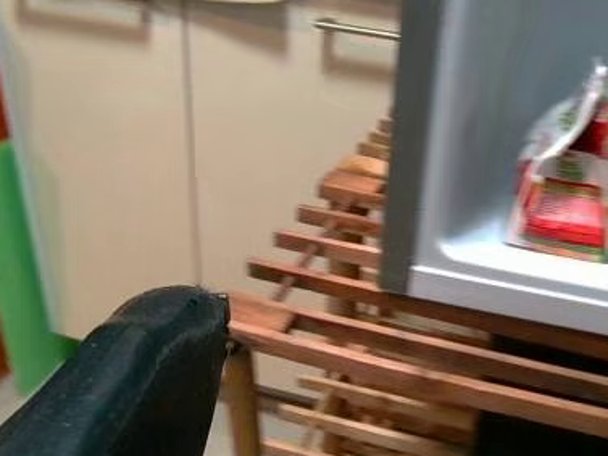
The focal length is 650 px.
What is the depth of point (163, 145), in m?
0.93
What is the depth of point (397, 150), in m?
0.38
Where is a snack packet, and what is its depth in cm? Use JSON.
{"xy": [568, 174], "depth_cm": 39.6}
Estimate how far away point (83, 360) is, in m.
0.07
